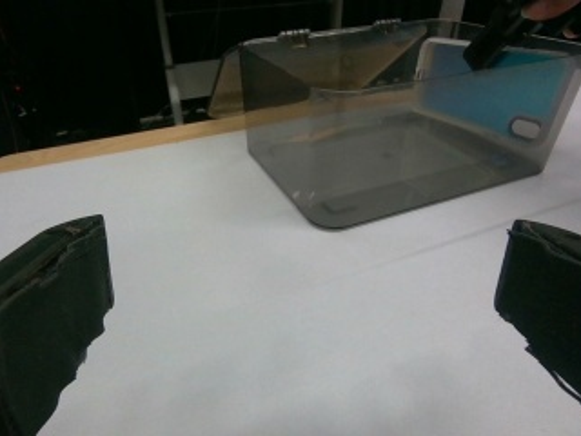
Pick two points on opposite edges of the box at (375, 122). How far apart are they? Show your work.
Physical size ~ 25.6 cm
Edges: (248, 137), (573, 101)
Size in pixels = sqrt((573 - 248)**2 + (137 - 101)**2) = 327 px
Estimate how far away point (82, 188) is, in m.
0.338
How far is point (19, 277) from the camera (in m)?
0.065
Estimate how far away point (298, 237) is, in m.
0.272
